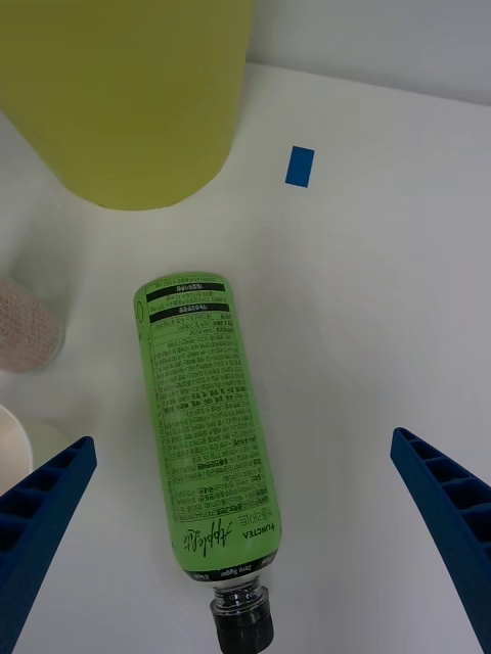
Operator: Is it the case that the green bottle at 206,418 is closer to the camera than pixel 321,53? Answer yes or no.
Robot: Yes
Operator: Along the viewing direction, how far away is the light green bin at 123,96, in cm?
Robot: 20.1 centimeters
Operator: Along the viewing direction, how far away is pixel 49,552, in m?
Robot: 0.105 meters
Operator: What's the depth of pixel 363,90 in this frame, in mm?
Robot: 358 millimeters
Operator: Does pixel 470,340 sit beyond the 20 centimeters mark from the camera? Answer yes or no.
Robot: Yes
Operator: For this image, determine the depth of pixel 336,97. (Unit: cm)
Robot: 35.4 centimeters
